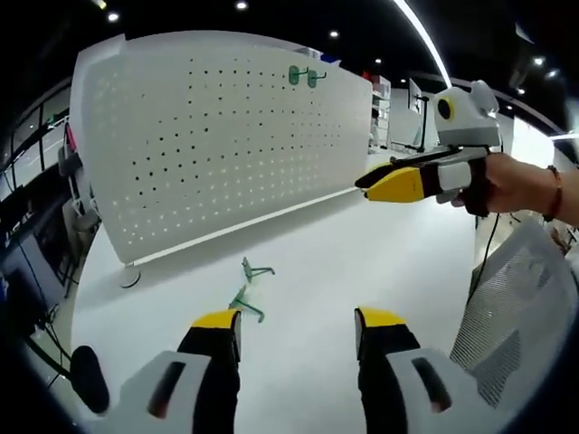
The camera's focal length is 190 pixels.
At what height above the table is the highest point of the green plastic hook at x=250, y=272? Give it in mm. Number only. 15
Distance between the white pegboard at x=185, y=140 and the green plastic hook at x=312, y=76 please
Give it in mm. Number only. 298
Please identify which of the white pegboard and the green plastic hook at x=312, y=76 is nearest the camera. white pegboard
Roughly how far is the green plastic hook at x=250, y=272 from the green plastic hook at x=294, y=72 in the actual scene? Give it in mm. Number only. 386
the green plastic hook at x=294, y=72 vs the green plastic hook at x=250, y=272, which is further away green plastic hook at x=294, y=72
